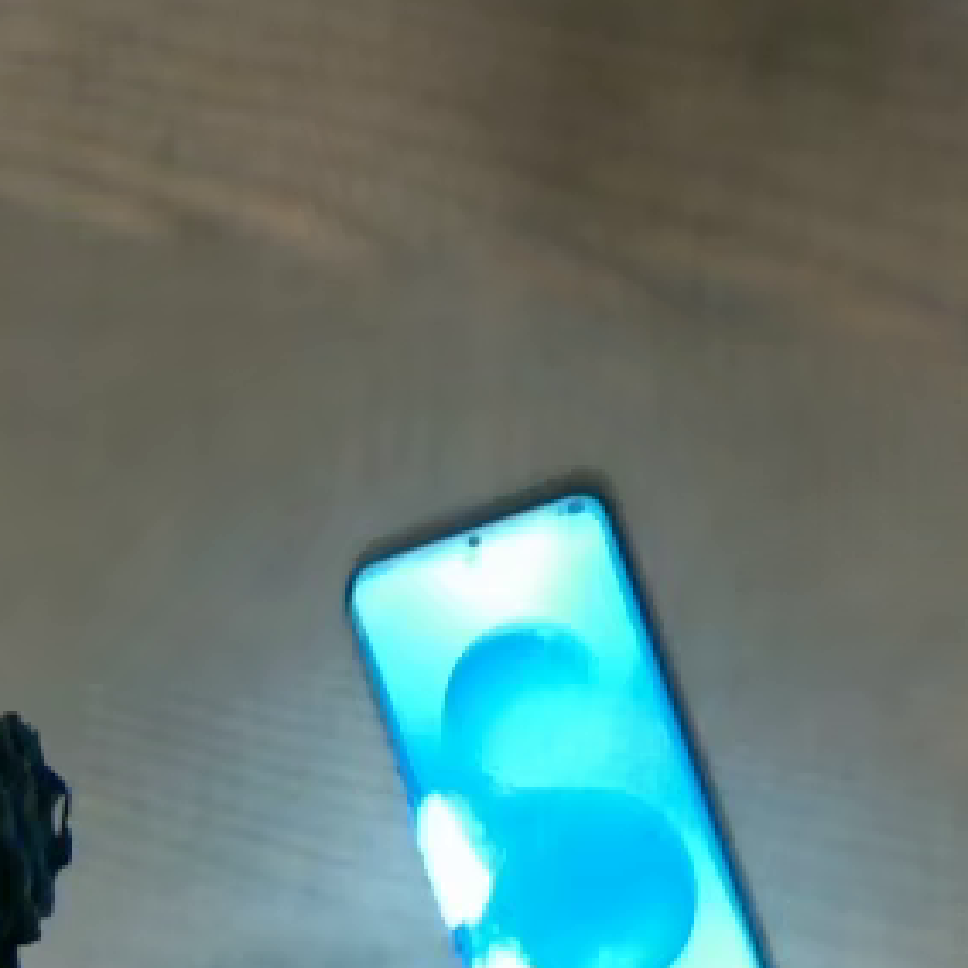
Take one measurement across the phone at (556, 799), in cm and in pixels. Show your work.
True span: about 7.7 cm
Edges: (417, 846), (690, 755)
Apparent span = sqrt((690 - 417)^2 + (846 - 755)^2) = 288 px
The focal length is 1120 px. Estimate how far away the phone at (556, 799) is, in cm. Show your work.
Depth = focal length * true span / apparent span = 1120 * 7.7 / 288 = 29.9 cm
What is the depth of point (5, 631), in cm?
31.1
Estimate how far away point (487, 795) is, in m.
0.30
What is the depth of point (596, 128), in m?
0.31
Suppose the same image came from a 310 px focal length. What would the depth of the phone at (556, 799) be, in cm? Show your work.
Depth = focal length * true span / apparent span = 310 * 7.7 / 288 = 8.3 cm
